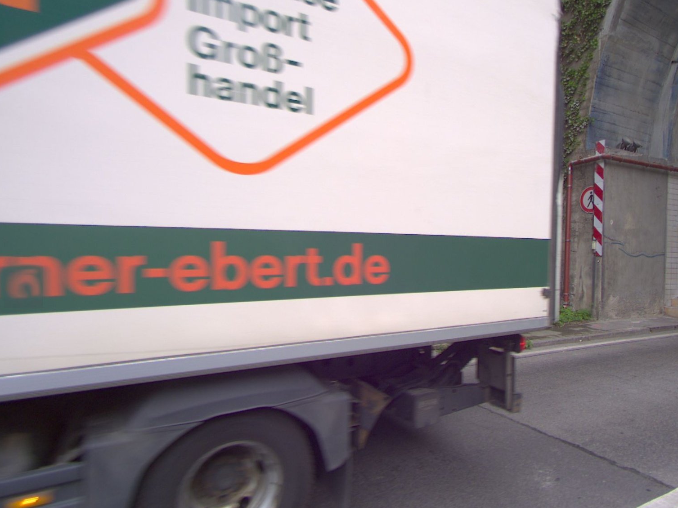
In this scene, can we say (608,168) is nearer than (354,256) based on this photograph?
No

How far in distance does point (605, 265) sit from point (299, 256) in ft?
7.46

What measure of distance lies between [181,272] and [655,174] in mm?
12122

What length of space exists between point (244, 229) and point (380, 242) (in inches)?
26.6

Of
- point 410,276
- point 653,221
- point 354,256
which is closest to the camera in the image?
point 354,256

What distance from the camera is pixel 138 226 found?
171 centimetres

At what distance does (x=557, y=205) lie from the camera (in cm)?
276

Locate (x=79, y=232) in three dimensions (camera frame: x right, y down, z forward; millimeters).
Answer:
(-920, -72, 1663)

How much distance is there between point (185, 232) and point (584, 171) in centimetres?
254

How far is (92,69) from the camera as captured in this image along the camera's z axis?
1.66 m

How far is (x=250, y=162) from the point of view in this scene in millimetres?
1929

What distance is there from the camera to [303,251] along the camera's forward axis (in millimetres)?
2027

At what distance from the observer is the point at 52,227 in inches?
62.6

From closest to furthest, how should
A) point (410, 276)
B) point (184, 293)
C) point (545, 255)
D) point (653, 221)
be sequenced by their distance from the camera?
1. point (184, 293)
2. point (410, 276)
3. point (545, 255)
4. point (653, 221)

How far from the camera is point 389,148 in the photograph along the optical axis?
2200 mm

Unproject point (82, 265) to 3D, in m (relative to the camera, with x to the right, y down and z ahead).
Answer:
(-0.90, 0.04, 1.65)

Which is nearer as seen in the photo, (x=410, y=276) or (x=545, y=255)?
(x=410, y=276)

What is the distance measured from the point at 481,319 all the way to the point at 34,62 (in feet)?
7.46

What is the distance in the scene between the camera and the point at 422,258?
7.65 feet

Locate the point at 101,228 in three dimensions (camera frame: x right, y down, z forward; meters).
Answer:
(-0.85, -0.09, 1.68)

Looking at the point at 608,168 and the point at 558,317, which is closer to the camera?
the point at 558,317

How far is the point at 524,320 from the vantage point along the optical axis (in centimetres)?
267

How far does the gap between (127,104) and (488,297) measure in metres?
2.00
